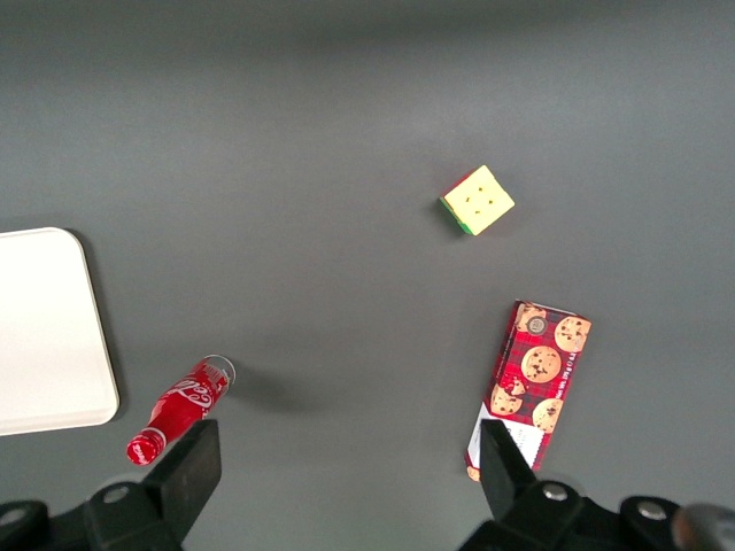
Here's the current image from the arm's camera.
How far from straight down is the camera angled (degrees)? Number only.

10

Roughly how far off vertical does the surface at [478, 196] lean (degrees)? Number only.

82

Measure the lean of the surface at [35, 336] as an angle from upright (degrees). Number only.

90

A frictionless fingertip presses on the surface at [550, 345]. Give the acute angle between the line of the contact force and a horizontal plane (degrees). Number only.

89

